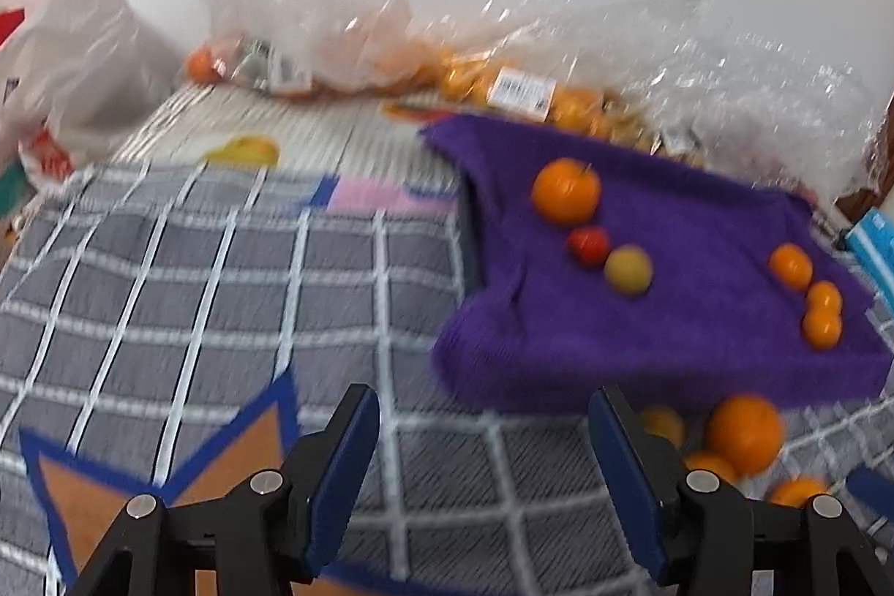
(1) Which is smaller in the real world: the yellow-green fruit at (628, 268) or the round orange at (566, 189)?
Solution: the yellow-green fruit
(2) where is the small red fruit at (587, 244) relative to the yellow-green fruit at (628, 268) in camera left/right, up/down, forward/back terms?
Solution: left: 2.2 centimetres, up: 1.3 centimetres and forward: 0.7 centimetres
(3) camera frame: the location of the yellow-green fruit at (628, 268) relative to the round orange at (566, 189), as left/right, up/down, forward/back distances?
Solution: right: 3.0 centimetres, down: 4.8 centimetres and back: 2.4 centimetres
